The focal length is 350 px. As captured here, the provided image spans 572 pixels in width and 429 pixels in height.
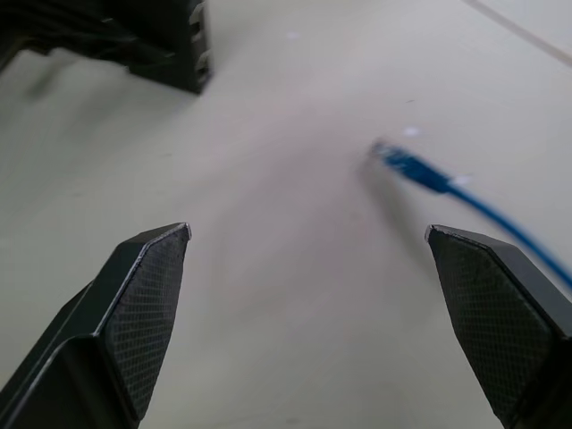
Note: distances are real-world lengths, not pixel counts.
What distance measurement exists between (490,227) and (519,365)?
4.08 inches

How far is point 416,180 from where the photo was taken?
0.167 metres

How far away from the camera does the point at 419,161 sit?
6.68 inches

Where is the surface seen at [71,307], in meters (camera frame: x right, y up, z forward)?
(-0.037, -0.016, 0.061)

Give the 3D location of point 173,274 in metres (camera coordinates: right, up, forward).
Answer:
(-0.028, -0.016, 0.090)

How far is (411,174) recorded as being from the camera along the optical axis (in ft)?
0.550

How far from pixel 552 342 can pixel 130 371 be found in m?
0.072

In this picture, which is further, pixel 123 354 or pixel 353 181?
pixel 353 181

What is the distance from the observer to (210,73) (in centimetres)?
20.1

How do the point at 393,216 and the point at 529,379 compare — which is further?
the point at 393,216

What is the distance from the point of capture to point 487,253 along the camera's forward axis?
0.075 m

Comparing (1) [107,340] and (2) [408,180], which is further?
(2) [408,180]

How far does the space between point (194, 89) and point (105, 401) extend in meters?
0.169

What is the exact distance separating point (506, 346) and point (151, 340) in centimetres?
7.1

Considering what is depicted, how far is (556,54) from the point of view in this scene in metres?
0.197

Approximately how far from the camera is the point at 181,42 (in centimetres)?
16.7

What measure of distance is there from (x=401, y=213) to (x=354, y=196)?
23mm

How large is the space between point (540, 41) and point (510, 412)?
8.71 inches

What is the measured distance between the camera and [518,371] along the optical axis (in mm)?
64

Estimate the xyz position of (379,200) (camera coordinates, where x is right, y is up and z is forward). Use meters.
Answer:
(0.045, 0.006, 0.164)

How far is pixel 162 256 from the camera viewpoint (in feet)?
0.267
